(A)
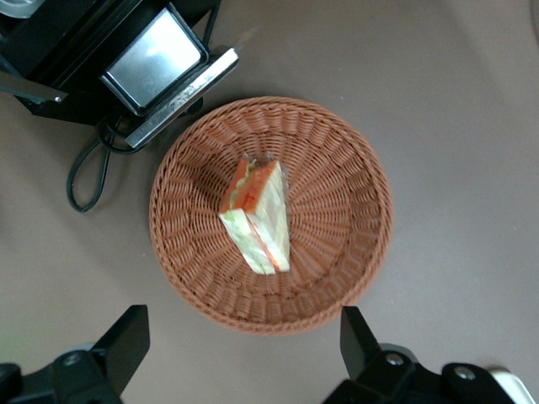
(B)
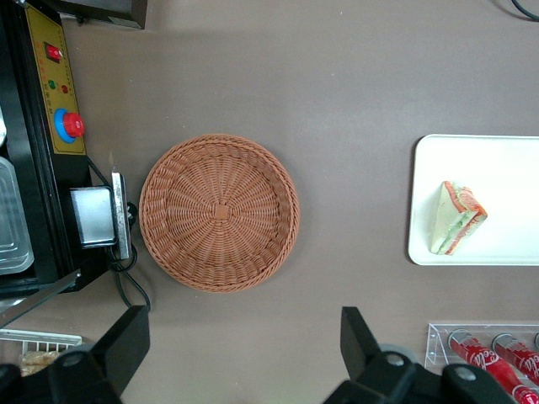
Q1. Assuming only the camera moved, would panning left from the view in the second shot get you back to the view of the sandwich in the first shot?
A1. No

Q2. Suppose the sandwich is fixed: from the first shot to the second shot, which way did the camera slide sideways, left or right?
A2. Left

